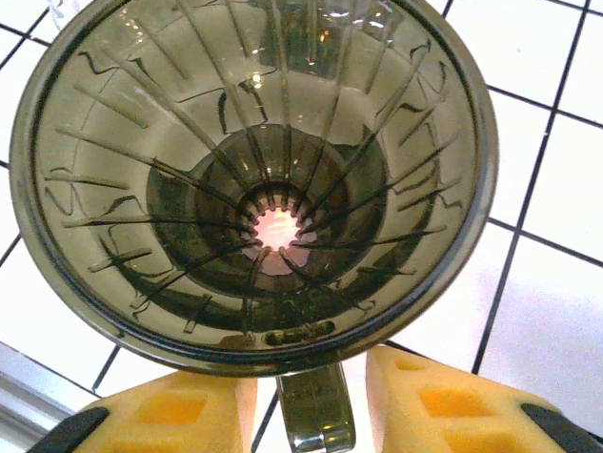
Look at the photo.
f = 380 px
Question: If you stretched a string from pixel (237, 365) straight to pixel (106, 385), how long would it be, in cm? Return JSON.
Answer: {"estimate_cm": 20}

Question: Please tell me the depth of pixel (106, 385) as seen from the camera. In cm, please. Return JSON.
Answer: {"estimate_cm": 22}

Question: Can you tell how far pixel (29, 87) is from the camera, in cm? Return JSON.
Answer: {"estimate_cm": 8}

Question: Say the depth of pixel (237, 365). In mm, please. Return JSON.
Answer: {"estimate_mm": 65}

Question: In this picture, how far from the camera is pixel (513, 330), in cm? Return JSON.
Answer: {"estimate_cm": 22}

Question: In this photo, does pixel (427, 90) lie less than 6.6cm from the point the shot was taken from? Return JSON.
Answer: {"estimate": false}

